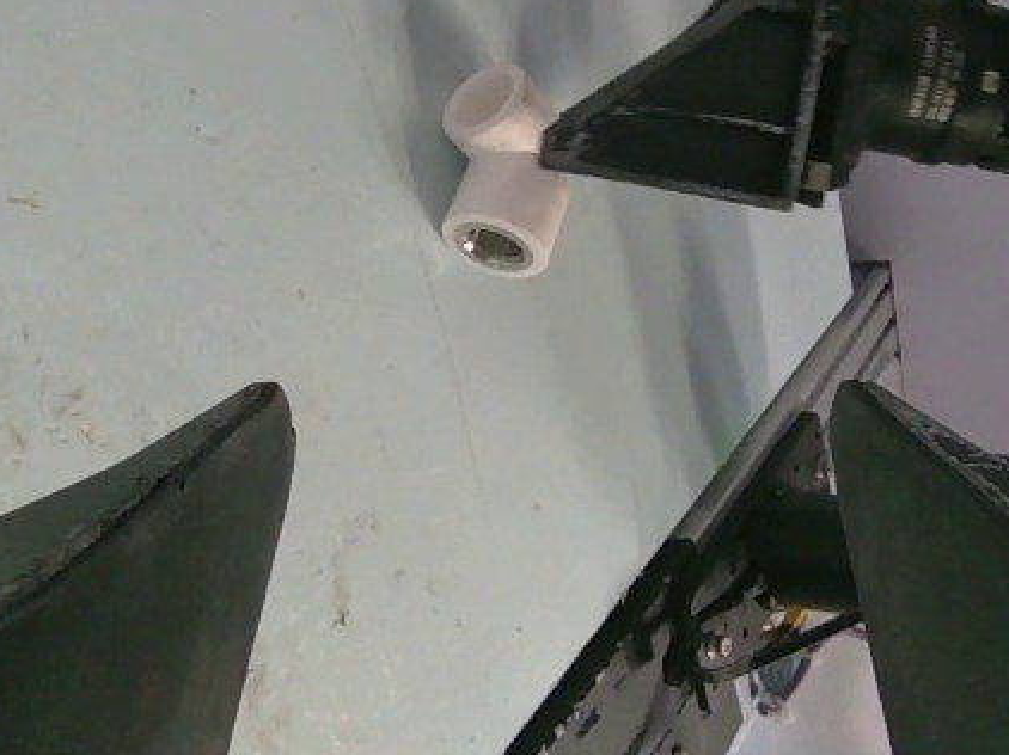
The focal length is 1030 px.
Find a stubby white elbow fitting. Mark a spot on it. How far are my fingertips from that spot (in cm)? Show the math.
Where the fingertips would meet: at (559, 402), depth ≈ 14.9 cm
Stubby white elbow fitting: at (508, 206), depth ≈ 34.7 cm
Forward = object depth - fingertip depth = 34.7 - 14.9 = 19.8 cm
Right of the fingertips ≈ -2.1 cm
Down from the fingertips ≈ -4.2 cm
Distance = √(forward² + right² + down²) = √(19.8² + (-2.1)² + (-4.2)²) = 20.3 cm
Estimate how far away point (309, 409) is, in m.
0.30
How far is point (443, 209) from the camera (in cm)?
35.4
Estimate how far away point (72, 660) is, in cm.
8.4
